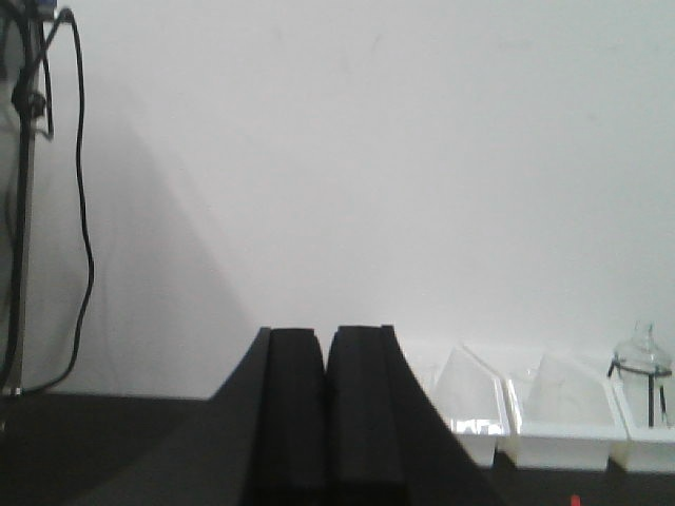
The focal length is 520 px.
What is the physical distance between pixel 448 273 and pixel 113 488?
2.899 feet

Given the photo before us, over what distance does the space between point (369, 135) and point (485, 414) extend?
1.562ft

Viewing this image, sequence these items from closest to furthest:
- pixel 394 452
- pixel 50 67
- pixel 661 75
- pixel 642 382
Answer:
1. pixel 394 452
2. pixel 642 382
3. pixel 50 67
4. pixel 661 75

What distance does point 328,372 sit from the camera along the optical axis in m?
0.098

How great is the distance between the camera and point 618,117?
0.922m

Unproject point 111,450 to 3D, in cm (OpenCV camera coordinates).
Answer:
(-27.4, 28.3, 67.0)

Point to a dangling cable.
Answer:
(82, 211)

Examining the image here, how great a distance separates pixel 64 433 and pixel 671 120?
1097 millimetres

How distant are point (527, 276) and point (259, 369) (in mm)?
907

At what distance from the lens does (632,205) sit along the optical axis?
93.0cm

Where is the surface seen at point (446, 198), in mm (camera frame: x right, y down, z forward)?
(212, -55, 908)

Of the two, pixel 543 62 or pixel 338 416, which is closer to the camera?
pixel 338 416

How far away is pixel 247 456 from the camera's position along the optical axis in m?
0.070

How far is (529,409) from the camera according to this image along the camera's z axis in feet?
2.845

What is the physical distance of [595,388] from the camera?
2.495 feet

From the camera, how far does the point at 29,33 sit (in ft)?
2.445

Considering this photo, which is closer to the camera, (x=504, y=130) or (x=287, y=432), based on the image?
(x=287, y=432)

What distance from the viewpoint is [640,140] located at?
927 millimetres
